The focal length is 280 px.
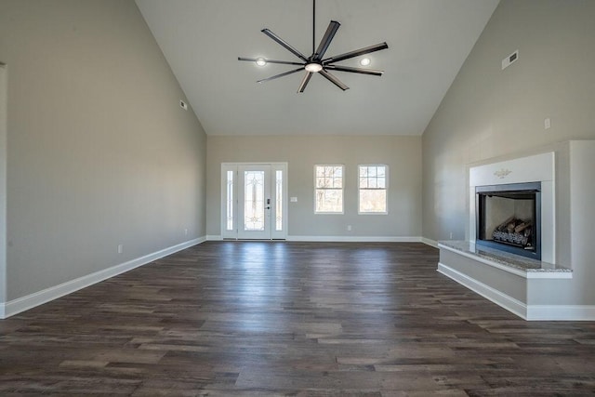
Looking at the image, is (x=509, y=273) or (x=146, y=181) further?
(x=146, y=181)

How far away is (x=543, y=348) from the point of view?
2020 mm

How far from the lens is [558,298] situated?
8.27ft

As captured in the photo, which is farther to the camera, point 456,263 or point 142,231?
point 142,231

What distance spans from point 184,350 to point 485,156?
193 inches

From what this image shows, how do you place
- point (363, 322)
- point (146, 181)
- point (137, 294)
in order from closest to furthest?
point (363, 322) < point (137, 294) < point (146, 181)

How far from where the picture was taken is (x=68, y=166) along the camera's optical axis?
317 centimetres

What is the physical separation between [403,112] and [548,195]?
430 centimetres

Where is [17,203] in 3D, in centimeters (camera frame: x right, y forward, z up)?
(-264, 261, -4)

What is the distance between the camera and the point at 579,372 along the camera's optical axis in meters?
1.72

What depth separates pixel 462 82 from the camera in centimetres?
523

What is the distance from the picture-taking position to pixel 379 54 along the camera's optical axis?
504 centimetres

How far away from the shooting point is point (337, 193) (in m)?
7.50

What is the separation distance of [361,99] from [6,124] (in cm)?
570

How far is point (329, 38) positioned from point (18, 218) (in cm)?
354

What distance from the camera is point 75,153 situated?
3270 millimetres

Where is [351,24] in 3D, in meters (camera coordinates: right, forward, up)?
(0.91, 4.61, 2.90)

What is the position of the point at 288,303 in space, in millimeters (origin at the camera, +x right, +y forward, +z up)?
(-92, 2887, -1095)

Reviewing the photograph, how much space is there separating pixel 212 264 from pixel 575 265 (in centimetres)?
454

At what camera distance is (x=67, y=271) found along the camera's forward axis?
3.16 meters

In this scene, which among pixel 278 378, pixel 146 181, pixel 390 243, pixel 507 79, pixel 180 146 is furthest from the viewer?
pixel 390 243

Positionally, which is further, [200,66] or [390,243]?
[390,243]

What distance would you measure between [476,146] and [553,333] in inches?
131
